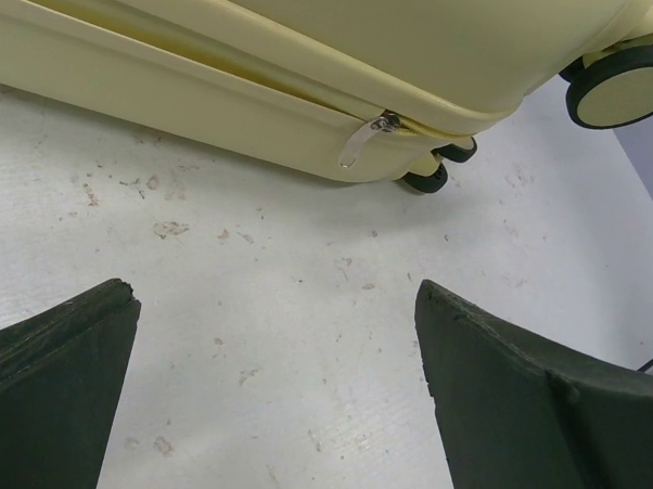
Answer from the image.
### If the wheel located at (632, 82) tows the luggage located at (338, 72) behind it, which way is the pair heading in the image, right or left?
Right

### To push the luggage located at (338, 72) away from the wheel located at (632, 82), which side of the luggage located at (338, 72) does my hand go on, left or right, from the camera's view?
Right

